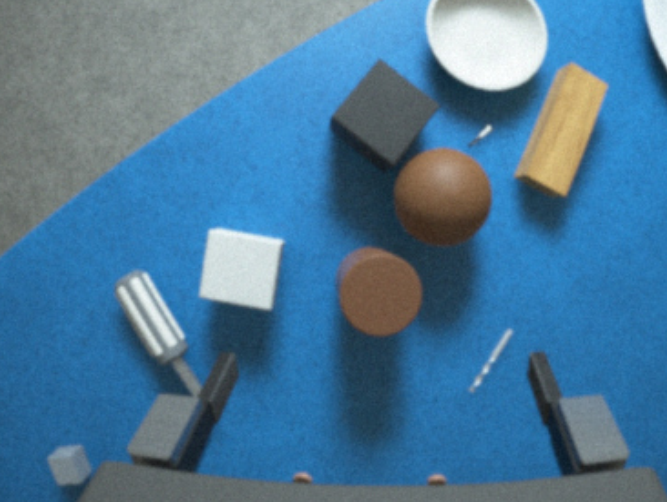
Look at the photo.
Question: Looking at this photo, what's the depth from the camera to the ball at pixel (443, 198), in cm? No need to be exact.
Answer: The ball at pixel (443, 198) sits about 32 centimetres away.

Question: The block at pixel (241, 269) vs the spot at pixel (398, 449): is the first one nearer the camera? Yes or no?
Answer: yes

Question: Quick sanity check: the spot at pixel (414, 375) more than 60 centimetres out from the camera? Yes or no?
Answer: no

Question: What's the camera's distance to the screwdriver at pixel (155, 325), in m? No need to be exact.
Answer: 0.36 metres or so.

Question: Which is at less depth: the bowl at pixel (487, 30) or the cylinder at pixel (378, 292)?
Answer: The cylinder, I think.

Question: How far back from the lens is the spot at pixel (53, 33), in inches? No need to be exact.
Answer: I'd say 41 inches.

